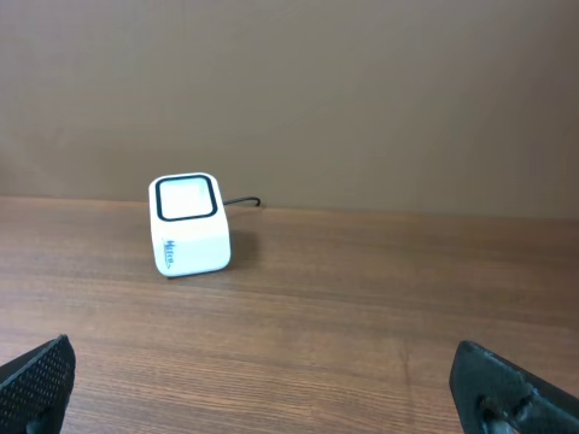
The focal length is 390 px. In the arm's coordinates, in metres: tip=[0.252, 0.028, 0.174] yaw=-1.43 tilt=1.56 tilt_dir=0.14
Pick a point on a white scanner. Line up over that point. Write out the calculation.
White scanner: at (189, 227)
Going straight down, the gripper lands: below the image
Gap right in the image ≈ -0.090 m
Gap up in the image ≈ 0.342 m
Image right, in the arm's axes = (cos(yaw), sin(yaw)) = (cos(-1.43), sin(-1.43)) = (0.140, -0.990)
Image up, in the arm's axes = (-sin(yaw), cos(yaw)) = (0.990, 0.140)
Move = gap right × image right + gap up × image up = -0.090 × (0.140, -0.990) + 0.342 × (0.990, 0.140) = (0.326, 0.137) m
Target = tip + move = (0.252, 0.028) + (0.326, 0.137) = (0.578, 0.165) m
Length of the move = √(0.326² + 0.137²) = 0.354 m
Lined up before moving (within 0.02 m)? 0.354 ≥ 0.02, so no
